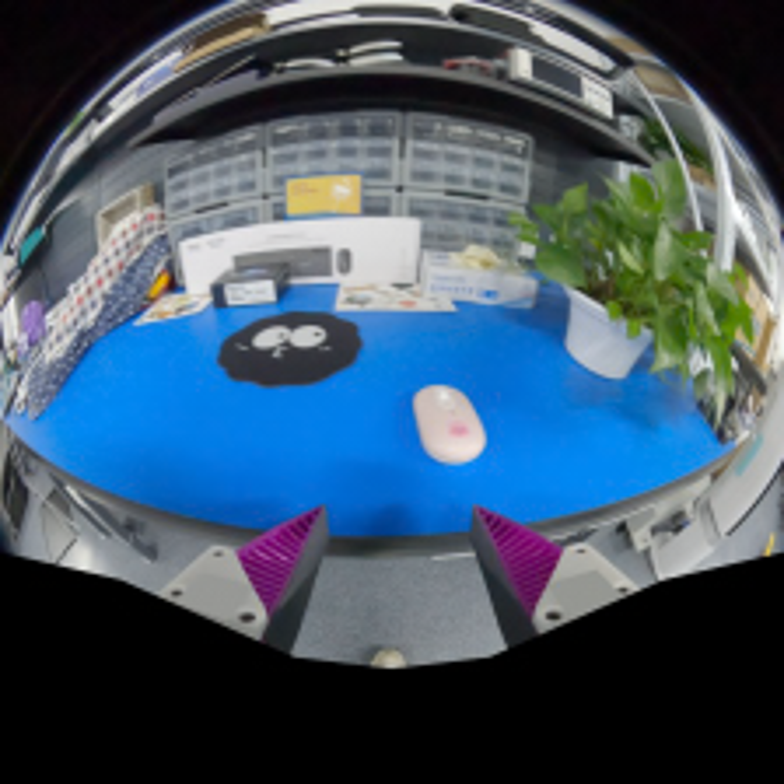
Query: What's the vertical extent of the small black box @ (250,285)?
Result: 0.054 m
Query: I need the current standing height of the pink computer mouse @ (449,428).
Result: 0.032 m
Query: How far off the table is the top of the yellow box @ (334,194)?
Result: 0.219 m
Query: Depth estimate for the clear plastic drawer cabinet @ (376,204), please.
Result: 0.555 m
